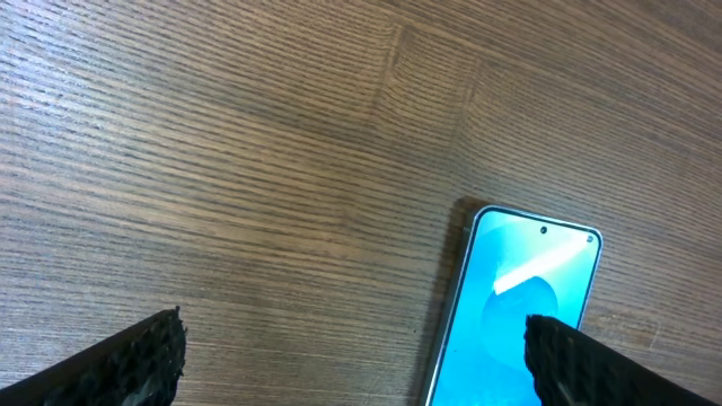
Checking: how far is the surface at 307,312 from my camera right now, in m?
0.144 meters
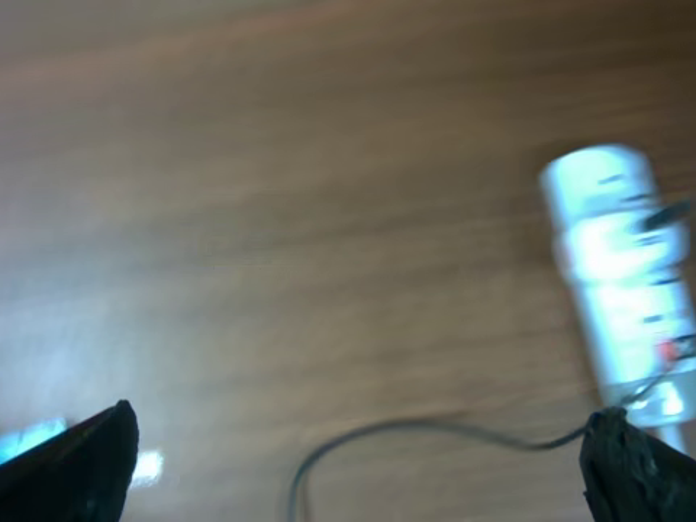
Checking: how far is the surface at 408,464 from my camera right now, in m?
0.343 meters
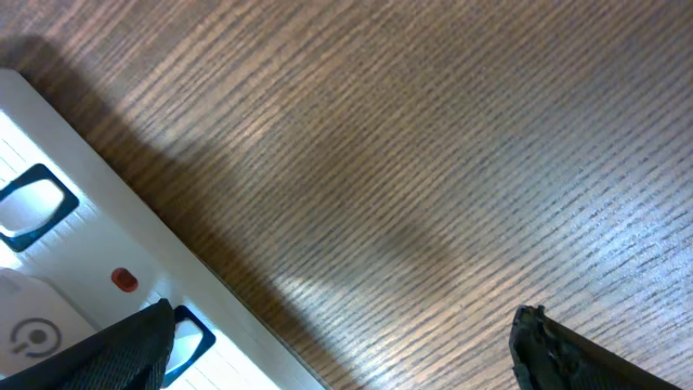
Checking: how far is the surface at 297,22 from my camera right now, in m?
0.099 meters
